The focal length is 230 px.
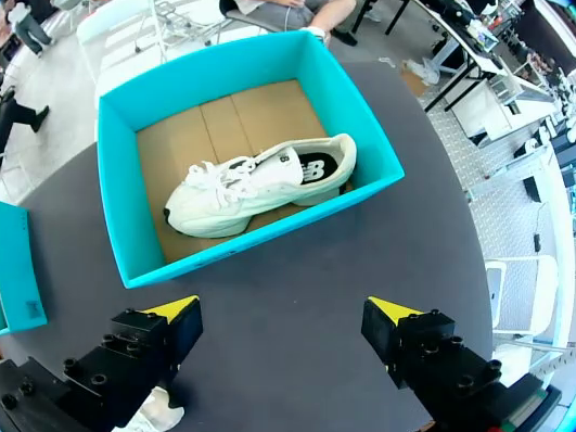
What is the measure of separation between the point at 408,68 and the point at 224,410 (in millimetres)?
2068

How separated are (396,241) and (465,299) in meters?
0.276

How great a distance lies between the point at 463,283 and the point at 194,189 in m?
0.598

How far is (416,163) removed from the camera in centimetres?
44.3

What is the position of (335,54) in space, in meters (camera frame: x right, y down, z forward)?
(0.388, -1.292, 1.472)

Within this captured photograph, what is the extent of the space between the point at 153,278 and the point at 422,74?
1.939 m

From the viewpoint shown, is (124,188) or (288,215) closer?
(124,188)

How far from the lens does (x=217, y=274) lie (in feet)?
1.150

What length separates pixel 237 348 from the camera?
33.2 centimetres

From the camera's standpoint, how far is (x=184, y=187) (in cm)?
30.2

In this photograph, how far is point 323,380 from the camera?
13.35 inches

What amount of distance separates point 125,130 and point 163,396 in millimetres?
495

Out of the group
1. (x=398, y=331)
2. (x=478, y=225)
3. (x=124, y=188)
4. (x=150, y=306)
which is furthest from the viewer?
(x=478, y=225)

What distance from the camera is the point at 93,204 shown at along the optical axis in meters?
0.334

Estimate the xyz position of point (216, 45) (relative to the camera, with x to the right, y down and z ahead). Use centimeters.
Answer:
(-11.1, -26.9, 27.2)

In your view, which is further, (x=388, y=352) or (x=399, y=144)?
(x=399, y=144)

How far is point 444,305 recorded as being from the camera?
395 millimetres

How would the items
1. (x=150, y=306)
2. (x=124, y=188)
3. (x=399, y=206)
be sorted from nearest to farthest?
(x=124, y=188) → (x=150, y=306) → (x=399, y=206)

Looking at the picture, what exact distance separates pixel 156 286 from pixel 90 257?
6.54 inches

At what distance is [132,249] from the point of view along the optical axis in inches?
9.52

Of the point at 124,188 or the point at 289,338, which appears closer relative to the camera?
the point at 124,188

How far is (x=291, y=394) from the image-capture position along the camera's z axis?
32.6 centimetres

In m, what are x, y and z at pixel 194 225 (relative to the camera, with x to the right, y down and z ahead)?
(-0.129, 0.013, 0.297)
